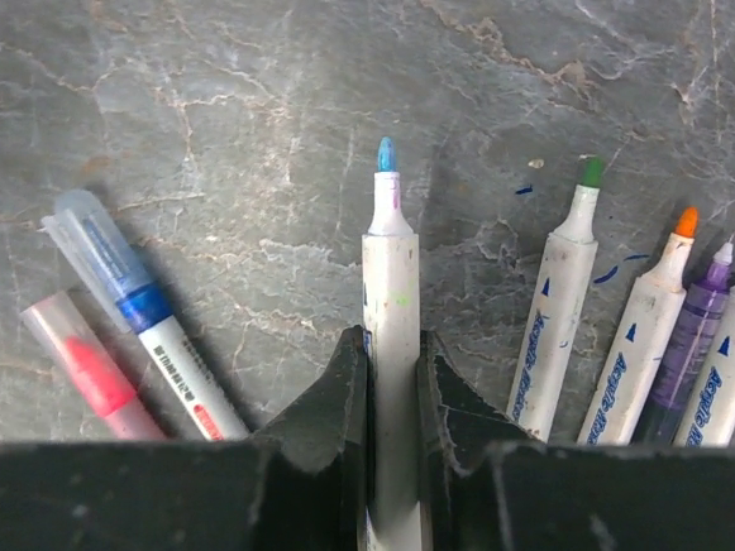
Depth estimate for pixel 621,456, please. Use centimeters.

3.3 cm

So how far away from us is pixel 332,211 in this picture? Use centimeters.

14.9 cm

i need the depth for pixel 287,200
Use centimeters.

15.1 cm

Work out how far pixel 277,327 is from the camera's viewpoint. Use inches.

6.4 in

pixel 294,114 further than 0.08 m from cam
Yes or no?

yes

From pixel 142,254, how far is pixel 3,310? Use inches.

2.1 in

